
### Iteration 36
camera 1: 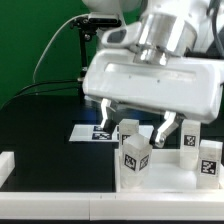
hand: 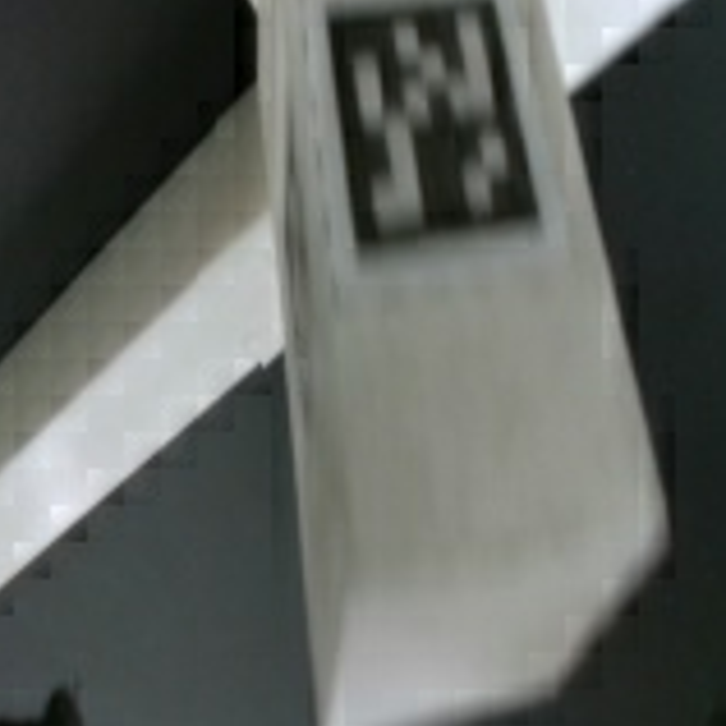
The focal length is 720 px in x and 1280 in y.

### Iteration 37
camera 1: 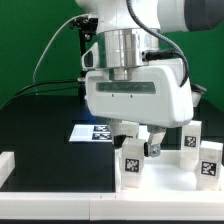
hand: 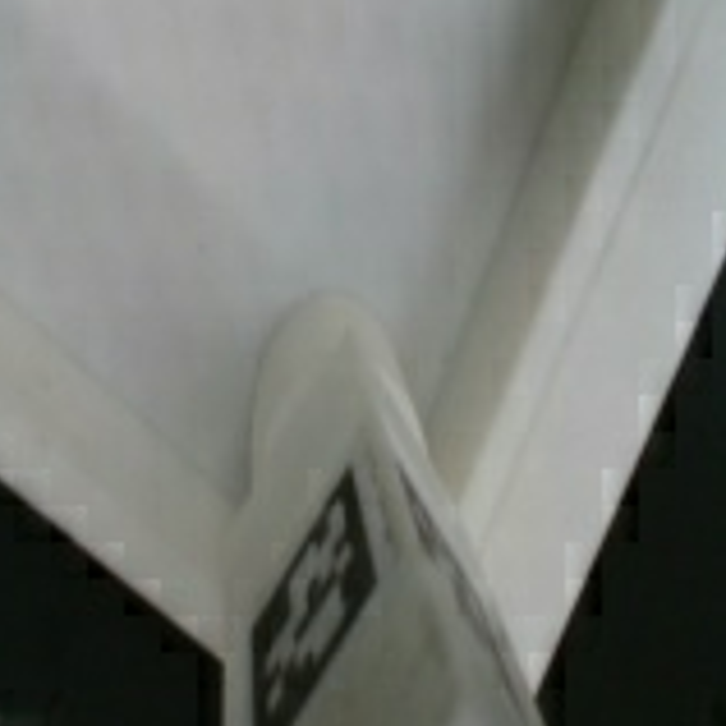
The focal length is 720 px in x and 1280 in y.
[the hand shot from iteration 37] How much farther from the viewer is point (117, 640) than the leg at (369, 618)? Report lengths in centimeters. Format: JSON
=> {"answer_cm": 7.9}
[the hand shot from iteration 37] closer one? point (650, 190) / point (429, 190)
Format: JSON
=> {"answer": "point (650, 190)"}
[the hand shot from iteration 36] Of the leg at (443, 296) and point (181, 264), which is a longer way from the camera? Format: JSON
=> {"answer": "point (181, 264)"}
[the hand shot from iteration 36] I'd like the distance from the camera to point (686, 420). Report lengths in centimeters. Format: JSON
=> {"answer_cm": 23.0}
